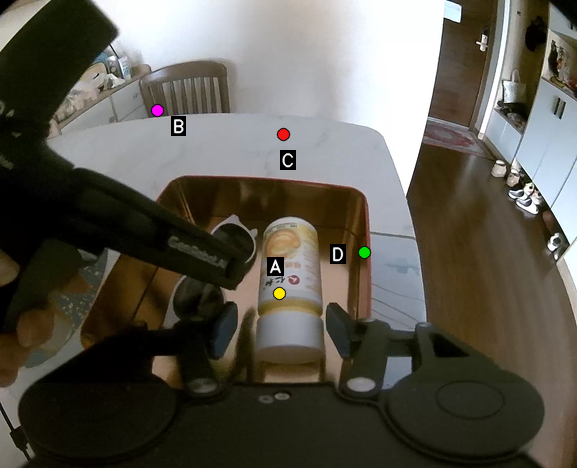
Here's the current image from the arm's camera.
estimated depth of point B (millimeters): 1050
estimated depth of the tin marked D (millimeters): 185
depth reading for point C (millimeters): 411
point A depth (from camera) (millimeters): 168
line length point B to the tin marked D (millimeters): 1259
